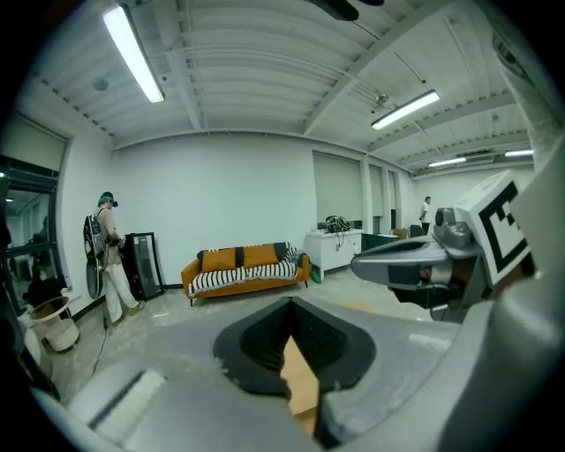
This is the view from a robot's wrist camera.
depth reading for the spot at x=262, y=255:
6.6 feet
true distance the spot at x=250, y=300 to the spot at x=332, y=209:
7.8 feet
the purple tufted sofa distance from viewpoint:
purple tufted sofa not visible
